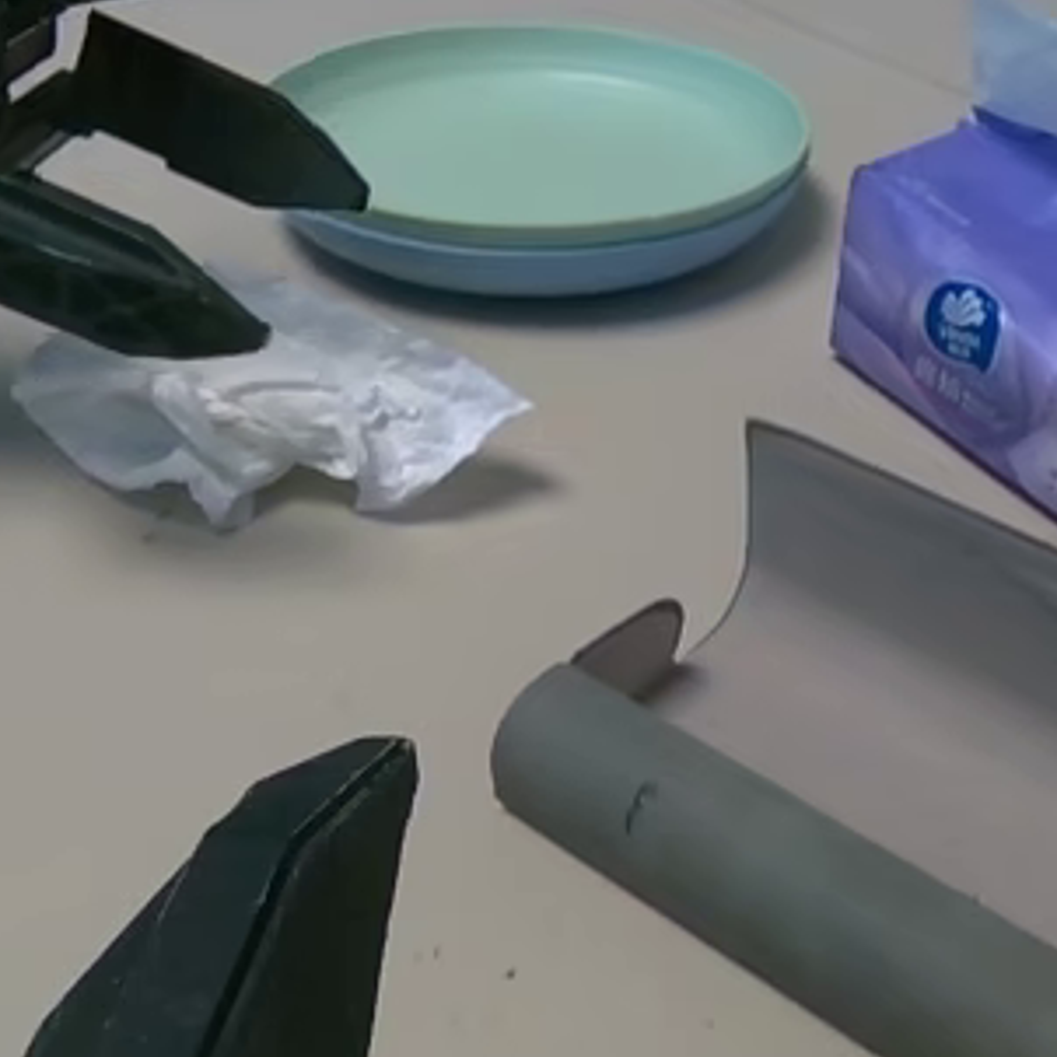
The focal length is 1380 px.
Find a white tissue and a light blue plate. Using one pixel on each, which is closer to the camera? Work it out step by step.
White tissue: at (351, 397), depth ≈ 33.3 cm
Light blue plate: at (467, 267), depth ≈ 40.3 cm
Compare the depths: 33.3 < 40.3
Closer to the camera: white tissue
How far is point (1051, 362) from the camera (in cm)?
32.8
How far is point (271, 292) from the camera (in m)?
0.34
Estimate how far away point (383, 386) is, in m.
0.34
